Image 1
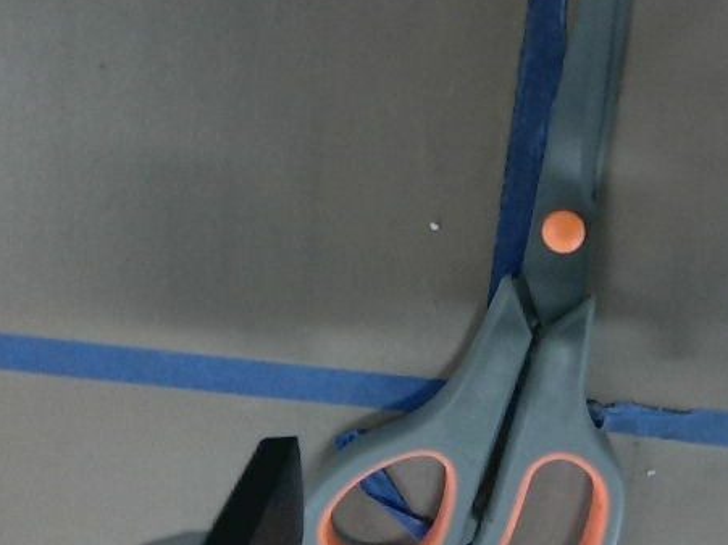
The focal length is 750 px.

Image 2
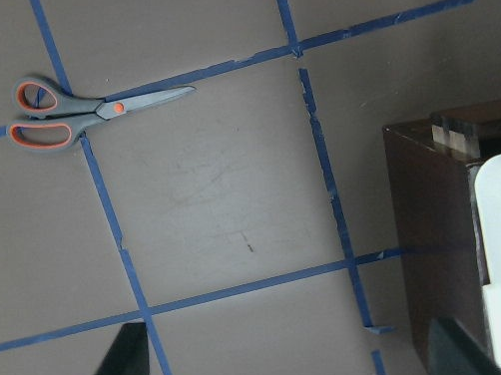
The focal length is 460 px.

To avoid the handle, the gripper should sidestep right.
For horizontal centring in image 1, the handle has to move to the left.
